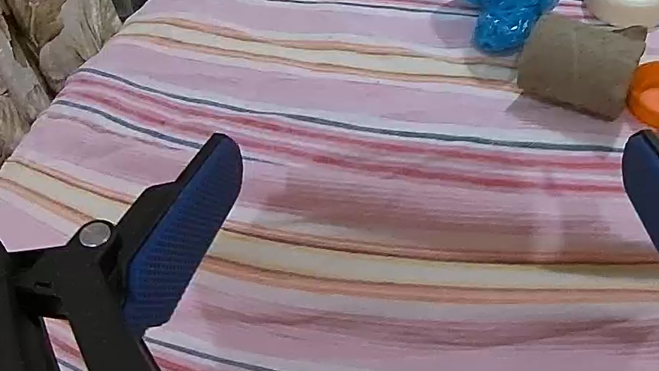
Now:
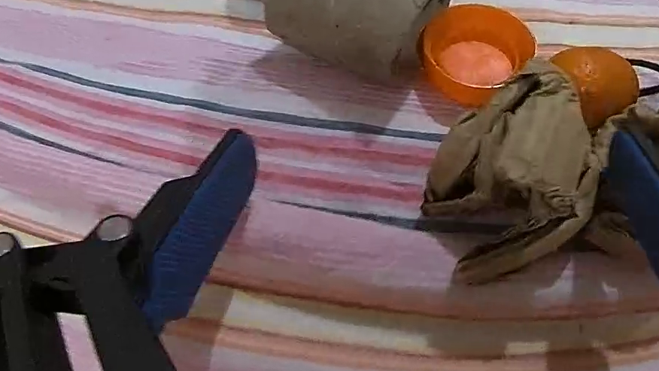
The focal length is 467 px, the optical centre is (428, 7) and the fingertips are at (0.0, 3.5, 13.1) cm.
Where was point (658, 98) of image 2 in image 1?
out of view
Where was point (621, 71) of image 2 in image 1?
out of view
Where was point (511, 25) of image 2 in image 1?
out of view
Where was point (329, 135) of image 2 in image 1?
[577, 155]
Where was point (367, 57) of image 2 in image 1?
[602, 100]
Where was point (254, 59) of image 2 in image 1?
[506, 107]
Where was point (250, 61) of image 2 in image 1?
[503, 108]
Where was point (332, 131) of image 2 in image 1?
[578, 152]
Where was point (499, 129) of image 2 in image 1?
out of view
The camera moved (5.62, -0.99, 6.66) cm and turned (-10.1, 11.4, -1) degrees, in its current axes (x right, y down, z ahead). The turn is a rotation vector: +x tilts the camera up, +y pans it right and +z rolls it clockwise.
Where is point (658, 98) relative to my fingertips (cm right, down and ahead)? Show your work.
Same point in image 1: out of view, so can't triangulate
Depth by eye ≈ 15.4 cm
Right of the camera ≈ 8.4 cm
Down from the camera ≈ 3.3 cm
From the fingertips = (right, down, depth) - fingertips = (8.4, 3.3, 15.4) - (0.0, 3.5, 13.1) = (8.4, -0.2, 2.3) cm
Would the fingertips close on that exact spot? no
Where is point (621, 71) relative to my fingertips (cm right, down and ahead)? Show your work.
Same point in image 1: out of view, so can't triangulate
Depth by eye ≈ 14.6 cm
Right of the camera ≈ 6.5 cm
Down from the camera ≈ 2.1 cm
From the fingertips = (right, down, depth) - fingertips = (6.5, 2.1, 14.6) - (0.0, 3.5, 13.1) = (6.5, -1.4, 1.5) cm
Would the fingertips close on that exact spot? no
